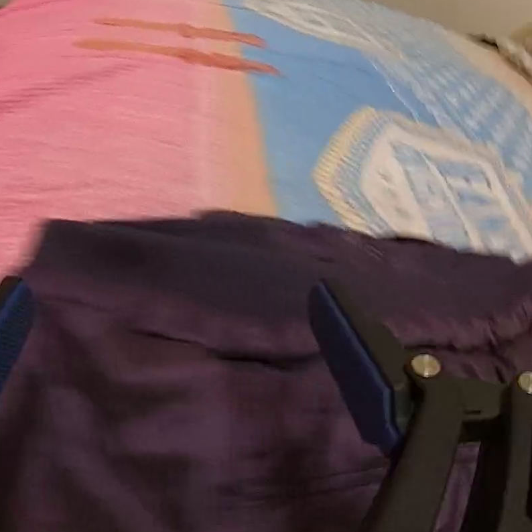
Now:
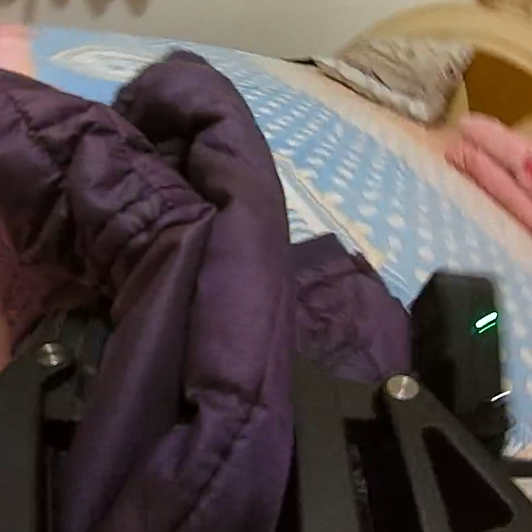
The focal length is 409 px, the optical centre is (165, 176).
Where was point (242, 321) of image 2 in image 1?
moved
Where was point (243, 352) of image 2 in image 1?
moved
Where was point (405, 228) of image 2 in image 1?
out of view
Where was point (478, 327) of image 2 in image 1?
moved
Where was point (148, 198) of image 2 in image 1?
moved
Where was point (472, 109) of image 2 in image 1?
out of view
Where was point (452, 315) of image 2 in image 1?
moved
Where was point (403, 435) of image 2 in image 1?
on the gripper
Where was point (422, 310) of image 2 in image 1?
moved
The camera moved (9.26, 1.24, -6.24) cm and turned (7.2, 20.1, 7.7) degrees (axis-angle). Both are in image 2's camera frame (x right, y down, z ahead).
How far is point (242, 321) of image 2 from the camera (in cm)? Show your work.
Match in image 1: it moved, so can't triangulate
Depth ≈ 7.6 cm
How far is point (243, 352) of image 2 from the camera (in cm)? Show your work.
Match in image 1: it moved, so can't triangulate
Depth ≈ 7.1 cm
